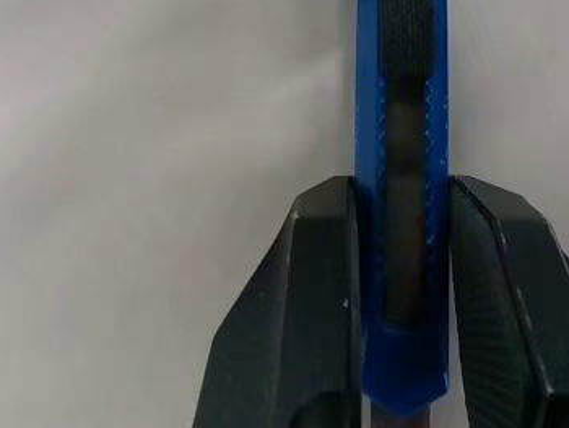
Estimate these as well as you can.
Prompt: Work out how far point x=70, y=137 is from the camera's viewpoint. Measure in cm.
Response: 11.2 centimetres

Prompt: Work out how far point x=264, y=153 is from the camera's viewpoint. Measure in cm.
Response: 11.0 centimetres

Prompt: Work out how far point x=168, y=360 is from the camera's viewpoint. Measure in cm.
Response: 10.5 centimetres

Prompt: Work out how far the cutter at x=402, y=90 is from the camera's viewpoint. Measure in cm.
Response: 9.2 centimetres

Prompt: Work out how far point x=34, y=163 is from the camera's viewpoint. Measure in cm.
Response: 11.2 centimetres

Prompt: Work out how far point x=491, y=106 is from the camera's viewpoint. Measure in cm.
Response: 11.1 centimetres

